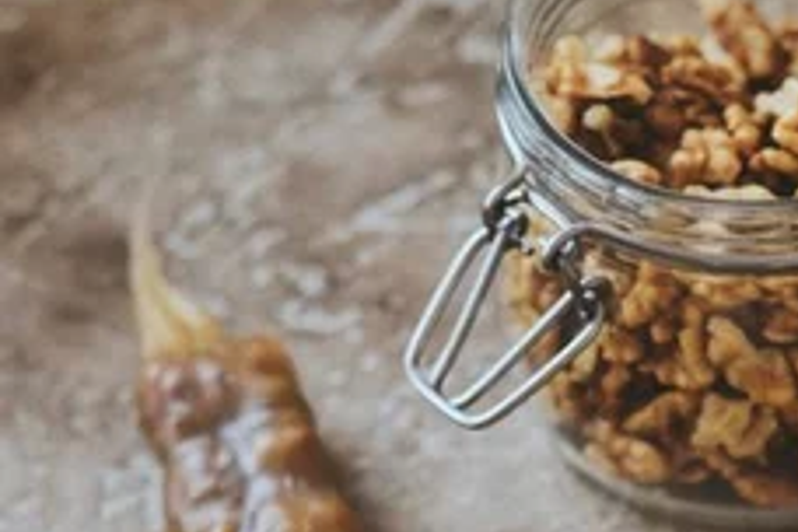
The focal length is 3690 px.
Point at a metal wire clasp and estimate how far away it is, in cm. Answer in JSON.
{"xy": [470, 302], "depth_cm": 65.5}
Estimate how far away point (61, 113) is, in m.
0.766
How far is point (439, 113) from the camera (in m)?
0.764
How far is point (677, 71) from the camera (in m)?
0.665
